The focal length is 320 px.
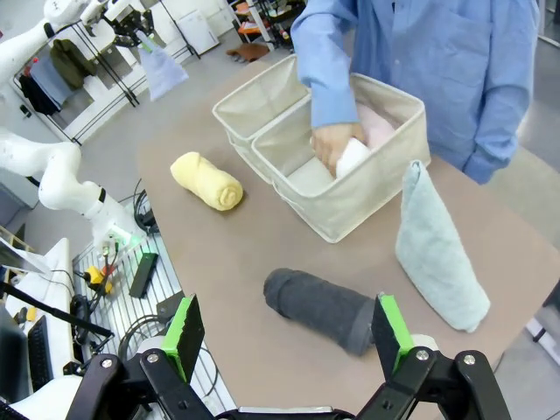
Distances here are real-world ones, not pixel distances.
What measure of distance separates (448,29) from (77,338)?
1294 mm

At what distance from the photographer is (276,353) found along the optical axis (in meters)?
0.507

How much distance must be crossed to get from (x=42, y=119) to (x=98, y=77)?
37.77 inches

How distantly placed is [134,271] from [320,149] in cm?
72.2

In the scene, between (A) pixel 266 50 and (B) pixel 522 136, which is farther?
(A) pixel 266 50

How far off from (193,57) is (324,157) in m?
4.029

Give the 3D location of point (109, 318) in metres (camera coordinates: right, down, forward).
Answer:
(-0.550, 0.329, 0.885)

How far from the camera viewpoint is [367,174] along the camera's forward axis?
501 millimetres

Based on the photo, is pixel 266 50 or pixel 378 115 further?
pixel 266 50

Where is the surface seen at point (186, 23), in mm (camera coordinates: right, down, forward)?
(-1182, -2440, 3369)

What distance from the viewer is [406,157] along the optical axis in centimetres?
53.2

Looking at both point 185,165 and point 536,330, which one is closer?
point 185,165

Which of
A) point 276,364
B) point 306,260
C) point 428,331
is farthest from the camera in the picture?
point 306,260

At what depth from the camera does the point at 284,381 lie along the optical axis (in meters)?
0.476

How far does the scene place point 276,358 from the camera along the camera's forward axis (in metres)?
0.503

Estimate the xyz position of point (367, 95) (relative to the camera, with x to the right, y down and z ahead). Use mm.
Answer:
(184, -258, 627)

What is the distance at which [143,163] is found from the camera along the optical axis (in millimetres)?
1017

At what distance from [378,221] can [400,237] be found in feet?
0.411

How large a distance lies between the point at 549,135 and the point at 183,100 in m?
3.300

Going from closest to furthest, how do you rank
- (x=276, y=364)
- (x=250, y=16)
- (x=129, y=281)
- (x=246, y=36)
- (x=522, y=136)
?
(x=276, y=364), (x=129, y=281), (x=522, y=136), (x=250, y=16), (x=246, y=36)

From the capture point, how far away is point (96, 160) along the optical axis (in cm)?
327.0

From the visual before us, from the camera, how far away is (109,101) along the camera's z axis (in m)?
3.715

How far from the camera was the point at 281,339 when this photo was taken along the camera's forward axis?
51.9 cm
